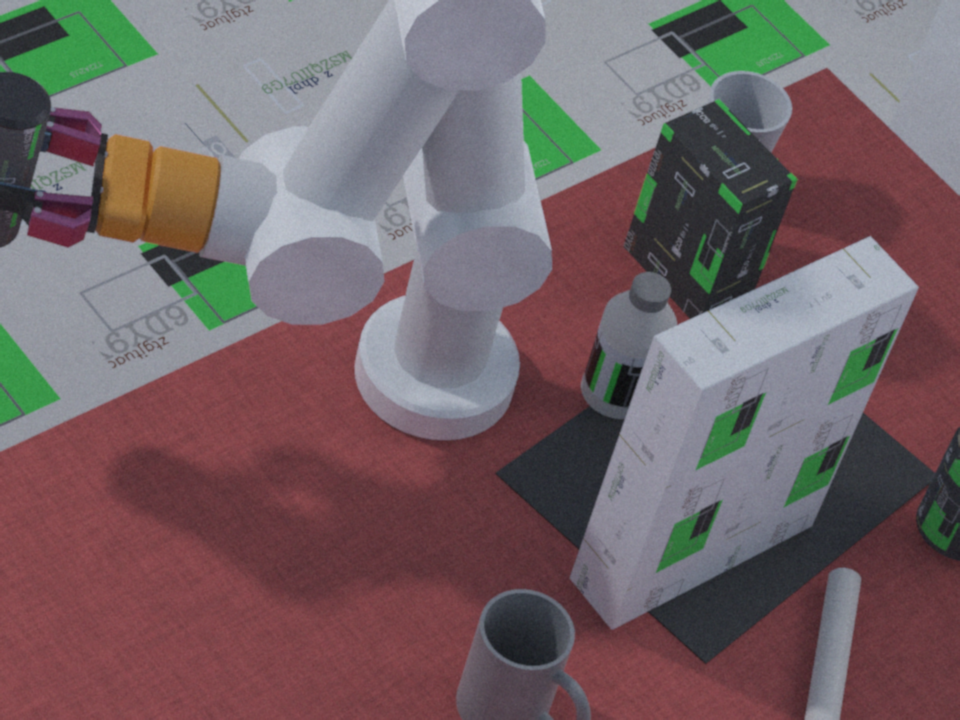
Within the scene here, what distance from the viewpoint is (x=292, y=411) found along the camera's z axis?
2.256 m

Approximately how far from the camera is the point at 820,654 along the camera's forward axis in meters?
2.174

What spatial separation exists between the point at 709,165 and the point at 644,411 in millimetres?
332

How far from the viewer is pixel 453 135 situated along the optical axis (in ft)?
6.675

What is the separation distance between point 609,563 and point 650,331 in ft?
0.650

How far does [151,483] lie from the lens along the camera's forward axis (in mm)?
2189

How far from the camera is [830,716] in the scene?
2134mm

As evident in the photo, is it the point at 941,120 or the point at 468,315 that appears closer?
the point at 468,315

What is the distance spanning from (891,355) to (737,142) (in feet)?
0.764

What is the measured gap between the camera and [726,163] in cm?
229.9

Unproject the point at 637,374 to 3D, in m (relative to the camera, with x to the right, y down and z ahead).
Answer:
(0.122, 0.011, 2.265)

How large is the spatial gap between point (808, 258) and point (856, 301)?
1.395 ft

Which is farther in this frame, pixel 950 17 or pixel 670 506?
pixel 950 17

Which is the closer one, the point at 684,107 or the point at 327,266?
the point at 327,266

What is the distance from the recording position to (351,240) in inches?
79.38

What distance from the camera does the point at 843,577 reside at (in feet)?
7.274

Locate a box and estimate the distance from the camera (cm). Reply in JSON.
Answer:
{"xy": [739, 429], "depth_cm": 204.6}

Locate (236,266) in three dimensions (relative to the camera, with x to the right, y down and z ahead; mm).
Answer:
(-273, -105, 3291)
